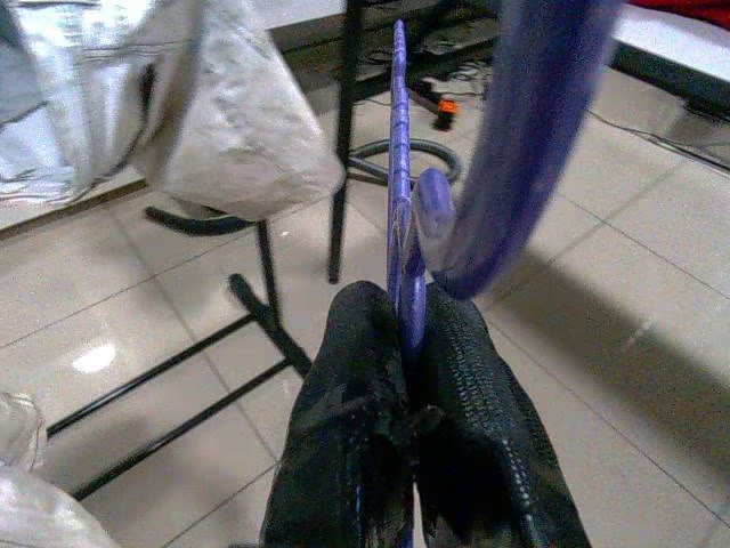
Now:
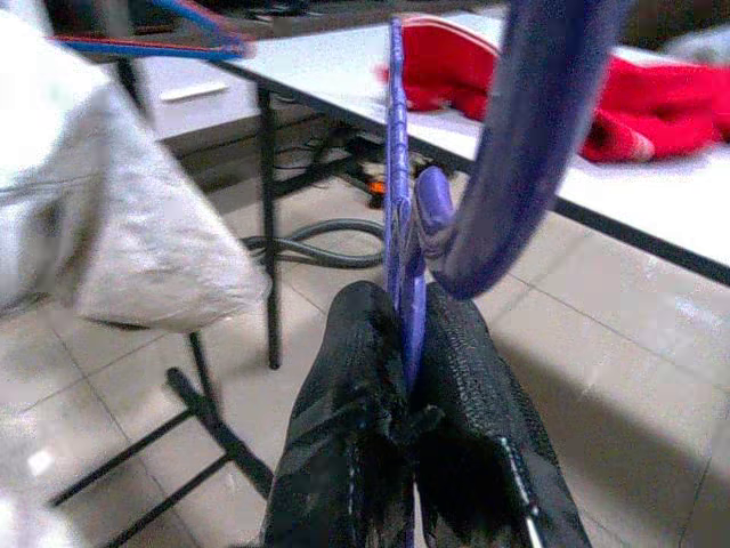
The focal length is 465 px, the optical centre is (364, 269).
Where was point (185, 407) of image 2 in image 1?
[247, 311]
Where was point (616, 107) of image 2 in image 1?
out of view
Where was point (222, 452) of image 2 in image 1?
[282, 357]
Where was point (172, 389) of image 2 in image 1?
[236, 294]
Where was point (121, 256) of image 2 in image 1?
[207, 132]
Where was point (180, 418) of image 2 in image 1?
[243, 322]
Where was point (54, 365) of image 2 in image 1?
[124, 263]
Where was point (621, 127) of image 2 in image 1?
out of view
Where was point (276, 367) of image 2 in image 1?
[334, 281]
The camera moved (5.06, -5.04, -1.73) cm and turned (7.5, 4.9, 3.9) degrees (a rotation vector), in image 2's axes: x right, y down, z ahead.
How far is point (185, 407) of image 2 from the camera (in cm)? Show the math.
In image 1: (247, 311)
Lens distortion: small
With the camera's turn undone = (247, 311) rotated by (-7.5, -4.9, -3.9) degrees = (206, 385)
Disparity in y = 385 - 407 = -22 px
Pixels from centre = 385 - 269 = 116 px
Depth = (focal length · move down - pixels from centre · move ahead) / disparity = (465 · (-5.04) - 116 · (-1.73)) / (-22) = (-2343.6 - (-200.68)) / (-22) = -2142.92 / (-22) = 97.4 cm
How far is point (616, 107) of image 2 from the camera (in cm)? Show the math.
In image 1: out of view, so can't triangulate
Depth ≈ 50.8 cm
